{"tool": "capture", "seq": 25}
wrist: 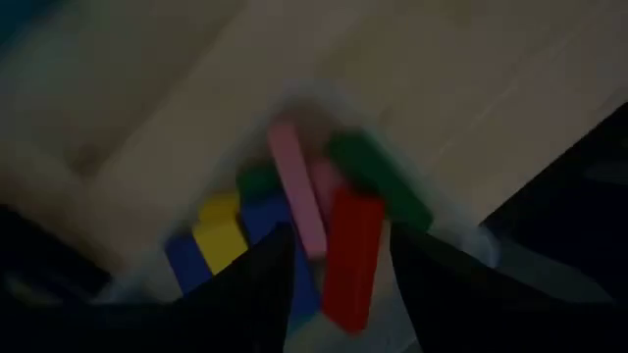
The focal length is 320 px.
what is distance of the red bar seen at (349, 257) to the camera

approximately 15.9 cm

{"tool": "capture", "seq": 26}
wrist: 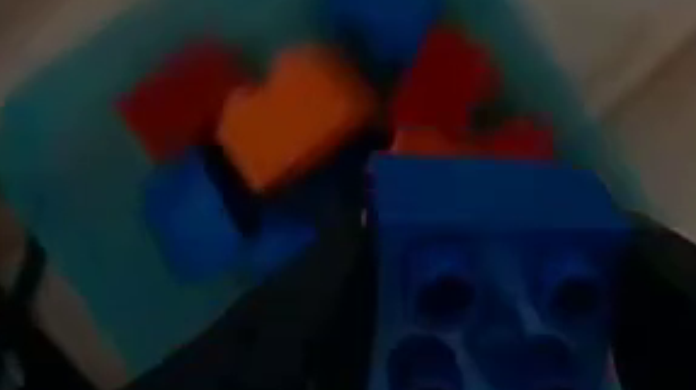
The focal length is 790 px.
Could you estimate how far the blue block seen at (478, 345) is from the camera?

approximately 9.9 cm

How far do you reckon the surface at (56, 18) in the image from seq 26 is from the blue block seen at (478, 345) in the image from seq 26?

approximately 20.6 cm

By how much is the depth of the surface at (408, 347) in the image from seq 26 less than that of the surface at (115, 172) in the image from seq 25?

8.7 cm

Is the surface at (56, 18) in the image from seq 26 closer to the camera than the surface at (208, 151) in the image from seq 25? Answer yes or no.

no

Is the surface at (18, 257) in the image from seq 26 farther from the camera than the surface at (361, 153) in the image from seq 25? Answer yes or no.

yes

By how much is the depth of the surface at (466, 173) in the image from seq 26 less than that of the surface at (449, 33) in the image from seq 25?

7.3 cm

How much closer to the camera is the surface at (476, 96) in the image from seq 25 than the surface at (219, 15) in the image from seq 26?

3.6 cm

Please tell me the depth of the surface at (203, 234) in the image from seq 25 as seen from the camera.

approximately 16.5 cm

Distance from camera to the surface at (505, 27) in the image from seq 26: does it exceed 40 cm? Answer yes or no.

no

